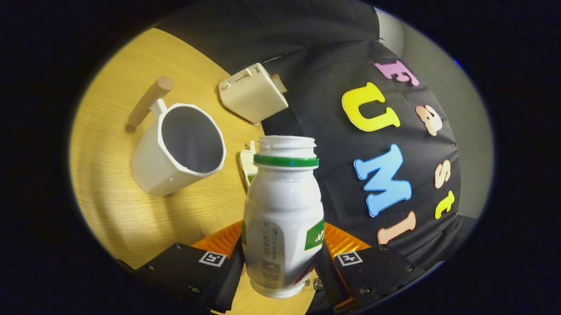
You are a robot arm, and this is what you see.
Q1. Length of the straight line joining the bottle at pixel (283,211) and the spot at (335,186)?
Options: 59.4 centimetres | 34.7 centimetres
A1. 59.4 centimetres

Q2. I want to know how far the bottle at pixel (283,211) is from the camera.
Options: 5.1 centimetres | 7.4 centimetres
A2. 7.4 centimetres

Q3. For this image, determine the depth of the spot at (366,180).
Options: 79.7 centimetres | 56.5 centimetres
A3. 56.5 centimetres

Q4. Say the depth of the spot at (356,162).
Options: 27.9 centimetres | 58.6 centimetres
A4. 58.6 centimetres

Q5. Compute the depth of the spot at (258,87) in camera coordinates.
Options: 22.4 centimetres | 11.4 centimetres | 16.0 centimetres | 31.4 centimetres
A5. 31.4 centimetres

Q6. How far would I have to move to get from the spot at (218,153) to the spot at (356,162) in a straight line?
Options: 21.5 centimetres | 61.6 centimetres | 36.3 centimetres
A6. 61.6 centimetres

